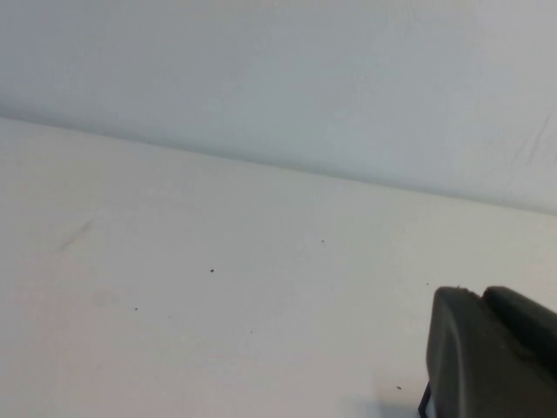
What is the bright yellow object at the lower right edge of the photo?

The object there is dark grey or black, not yellow.

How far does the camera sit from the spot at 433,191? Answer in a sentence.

The camera's distance to the spot at 433,191 comes out to 79.6cm.

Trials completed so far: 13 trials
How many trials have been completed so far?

13 trials

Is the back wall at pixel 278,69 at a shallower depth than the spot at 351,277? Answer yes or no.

No

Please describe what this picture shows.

The picture shows a plain, pale surface with a few small dark specks, a light greyish wall behind it, and part of a dark object at the lower right.

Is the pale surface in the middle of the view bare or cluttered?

It is mostly bare, with only small specks and faint marks on it.

